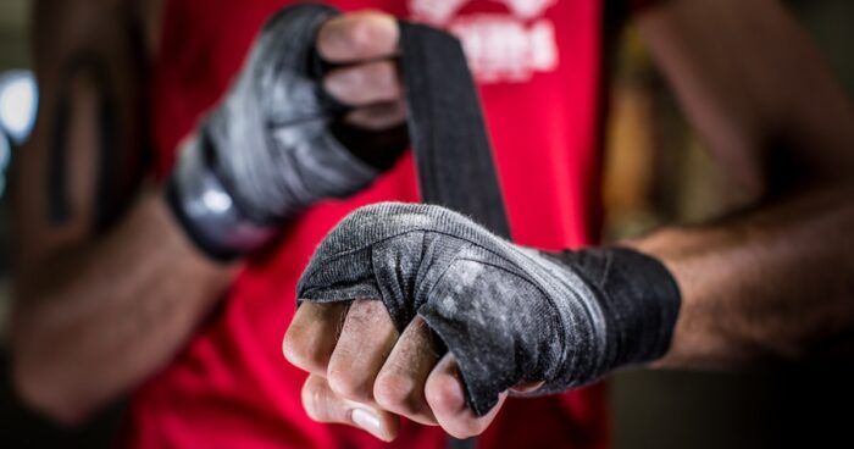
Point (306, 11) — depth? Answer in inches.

21.9 in.

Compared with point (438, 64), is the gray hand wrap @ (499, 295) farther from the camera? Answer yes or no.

No.

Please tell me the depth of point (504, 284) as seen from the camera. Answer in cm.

38.9 cm.

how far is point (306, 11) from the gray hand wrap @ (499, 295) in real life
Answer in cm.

27.0 cm.

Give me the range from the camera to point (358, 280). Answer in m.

0.371 m.

